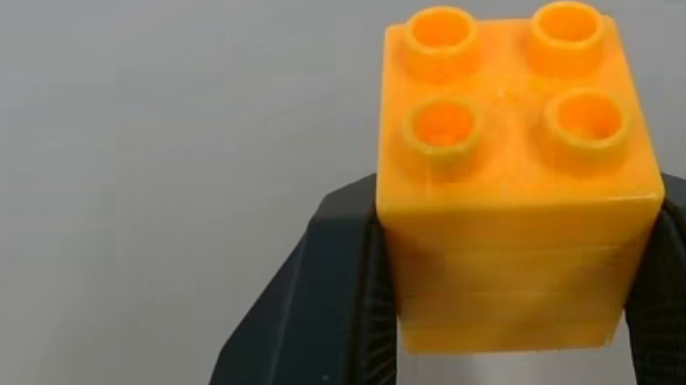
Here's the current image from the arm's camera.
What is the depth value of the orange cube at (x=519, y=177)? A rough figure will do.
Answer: Approximately 3 inches.
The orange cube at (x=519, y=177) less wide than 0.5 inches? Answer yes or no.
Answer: no
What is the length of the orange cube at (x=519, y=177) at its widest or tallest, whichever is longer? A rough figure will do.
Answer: Looks like 2 inches.
